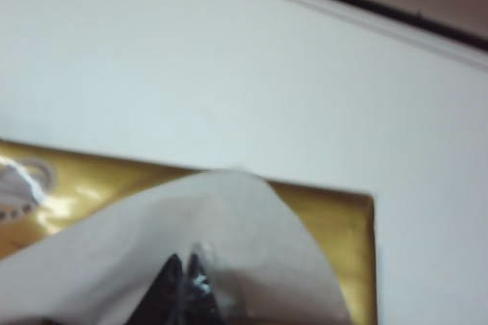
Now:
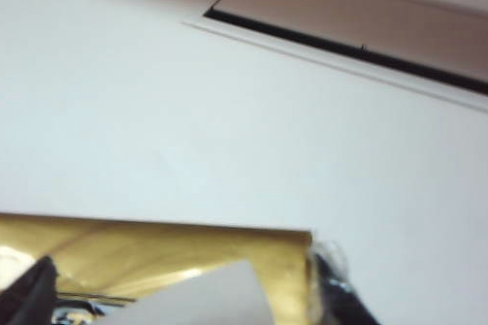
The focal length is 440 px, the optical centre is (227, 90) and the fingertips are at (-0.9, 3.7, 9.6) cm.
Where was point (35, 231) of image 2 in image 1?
[111, 170]
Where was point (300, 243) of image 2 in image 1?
[362, 204]
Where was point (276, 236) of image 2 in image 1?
[339, 197]
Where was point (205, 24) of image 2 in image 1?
out of view
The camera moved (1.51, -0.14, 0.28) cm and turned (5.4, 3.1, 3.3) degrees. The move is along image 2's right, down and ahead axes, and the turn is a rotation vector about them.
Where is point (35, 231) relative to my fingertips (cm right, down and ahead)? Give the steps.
Match in image 1: (111, 170)
Lens distortion: small
Without the rotation = (111, 170) rotated by (-5.4, -3.1, -3.3) degrees = (88, 223)
Parallax in x = 88 - 35 = 53 px
Pixels from centre = 88 - 227 = -139 px
Depth = (focal length * move right - pixels from centre * move ahead) / parallax = (440 * 1.51 - (-139) * 0.28) / 53 = (664.4 - (-38.92)) / 53 = 703.32 / 53 = 13.3 cm
Right of the camera = (x - centre x) * depth / focal length = (35 - 227) * 13.3 / 440 = -5.8 cm
Down from the camera = (y - centre y) * depth / focal length = (231 - 90) * 13.3 / 440 = 4.3 cm
Offset = (right, down, depth) - fingertips = (-5.8, 4.3, 13.3) - (-0.9, 3.7, 9.6) = (-4.9, 0.6, 3.7) cm
Between the fingers? no
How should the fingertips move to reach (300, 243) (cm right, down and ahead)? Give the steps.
Match in image 1: (362, 204)
Lens distortion: small
Without the rotation = (362, 204) rotated by (-5.4, -3.1, -3.3) degrees = (347, 240)
Parallax in x = 347 - 300 = 47 px
Pixels from centre = 347 - 227 = 120 px
Depth = (focal length * move right - pixels from centre * move ahead) / parallax = (440 * 1.51 - 120 * 0.28) / 47 = (664.4 - 33.6) / 47 = 630.8 / 47 = 13.4 cm
Right of the camera = (x - centre x) * depth / focal length = (300 - 227) * 13.4 / 440 = 2.2 cm
Down from the camera = (y - centre y) * depth / focal length = (243 - 90) * 13.4 / 440 = 4.7 cm
Offset = (right, down, depth) - fingertips = (2.2, 4.7, 13.4) - (-0.9, 3.7, 9.6) = (3.1, 1.0, 3.8) cm
Between the fingers? no
